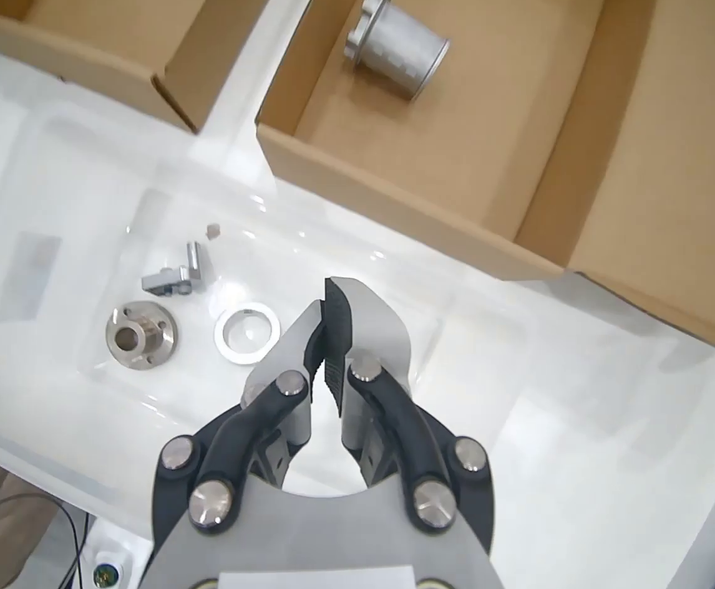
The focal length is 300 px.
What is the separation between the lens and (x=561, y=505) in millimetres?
277

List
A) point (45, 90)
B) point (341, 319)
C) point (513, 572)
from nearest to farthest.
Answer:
point (341, 319), point (45, 90), point (513, 572)

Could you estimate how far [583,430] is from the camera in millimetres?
274

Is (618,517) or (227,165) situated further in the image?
(618,517)

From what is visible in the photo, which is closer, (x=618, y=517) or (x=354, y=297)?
(x=354, y=297)

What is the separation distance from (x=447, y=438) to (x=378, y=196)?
0.14m

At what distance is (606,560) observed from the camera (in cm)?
28.5

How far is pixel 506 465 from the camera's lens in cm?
26.9

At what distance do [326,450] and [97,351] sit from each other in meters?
0.20

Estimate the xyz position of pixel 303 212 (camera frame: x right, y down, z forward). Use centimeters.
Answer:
(-4.5, -6.4, 24.0)

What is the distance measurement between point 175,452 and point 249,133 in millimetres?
235

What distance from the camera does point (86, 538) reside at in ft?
1.56

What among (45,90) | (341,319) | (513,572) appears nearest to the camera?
(341,319)

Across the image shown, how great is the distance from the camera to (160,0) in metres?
0.21

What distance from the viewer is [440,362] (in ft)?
0.85

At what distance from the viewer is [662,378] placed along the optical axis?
279mm

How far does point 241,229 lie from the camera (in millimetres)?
236

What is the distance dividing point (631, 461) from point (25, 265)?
1.827 ft

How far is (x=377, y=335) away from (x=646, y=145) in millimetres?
224

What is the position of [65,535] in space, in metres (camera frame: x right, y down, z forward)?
(-0.616, 0.516, 0.564)

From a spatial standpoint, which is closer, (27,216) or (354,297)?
(354,297)

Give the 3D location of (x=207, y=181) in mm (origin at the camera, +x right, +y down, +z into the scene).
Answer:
(-121, -88, 230)

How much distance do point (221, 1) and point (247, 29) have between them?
1.98 inches
